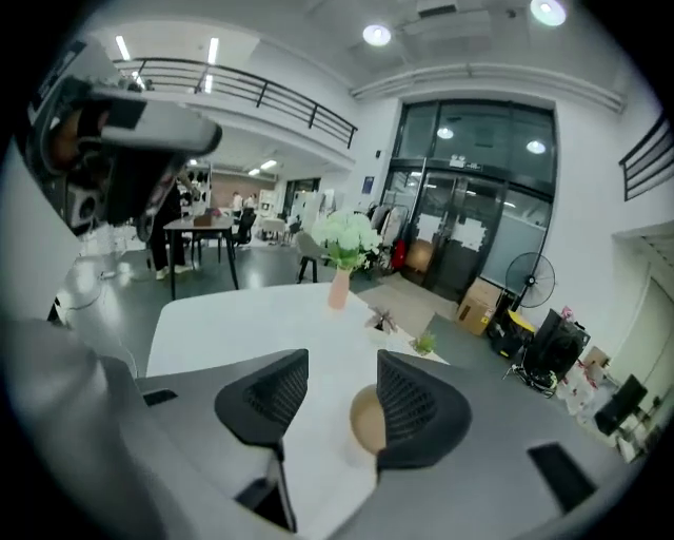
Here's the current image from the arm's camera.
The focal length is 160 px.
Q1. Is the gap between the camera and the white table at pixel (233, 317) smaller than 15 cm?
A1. no

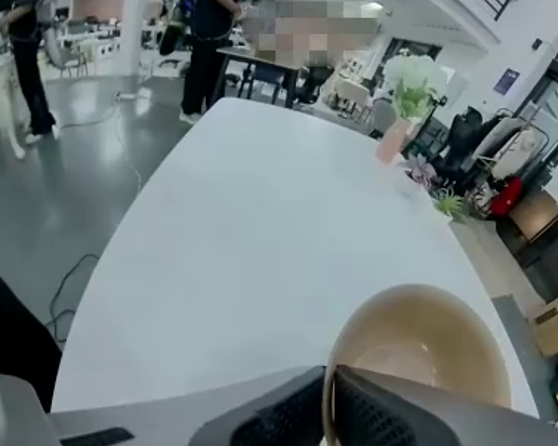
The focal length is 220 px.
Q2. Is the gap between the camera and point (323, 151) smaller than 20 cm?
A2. no

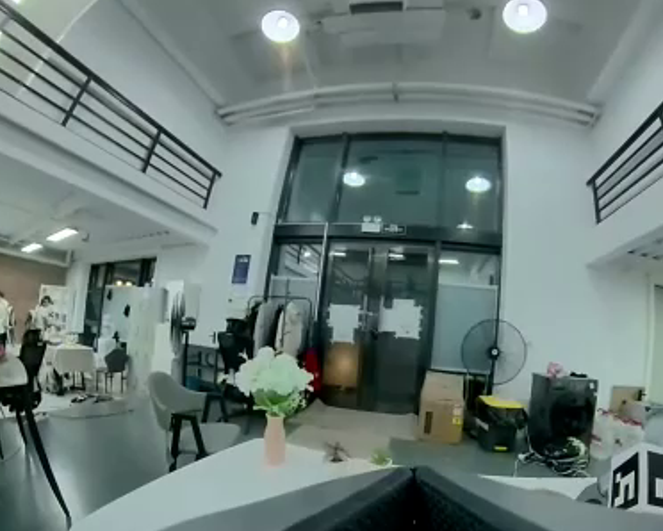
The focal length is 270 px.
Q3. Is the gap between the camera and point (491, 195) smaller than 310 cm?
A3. no

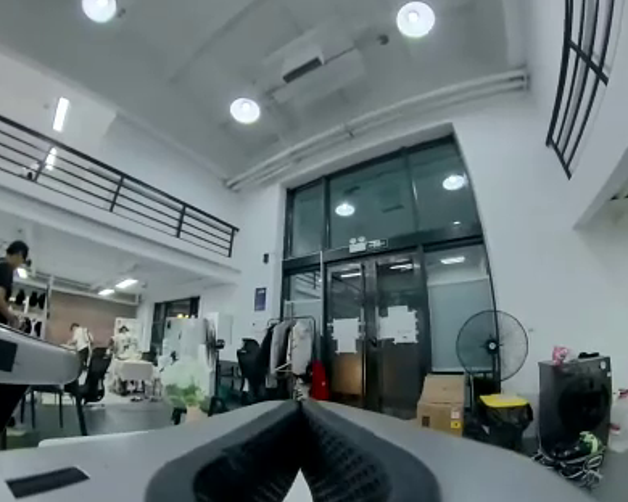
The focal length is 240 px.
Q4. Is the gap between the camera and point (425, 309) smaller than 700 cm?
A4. yes

